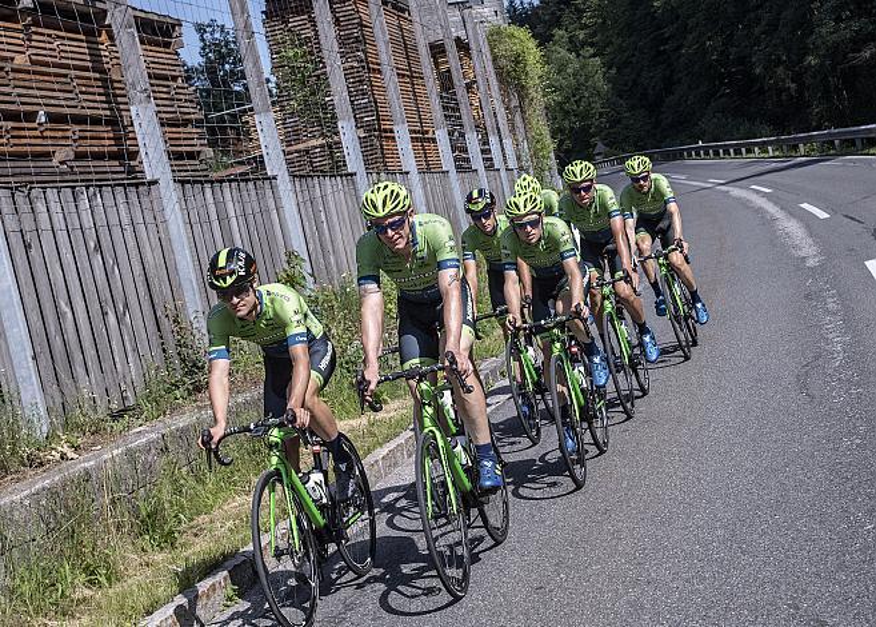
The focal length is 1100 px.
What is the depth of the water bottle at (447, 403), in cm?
674.2
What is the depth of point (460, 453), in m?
6.418
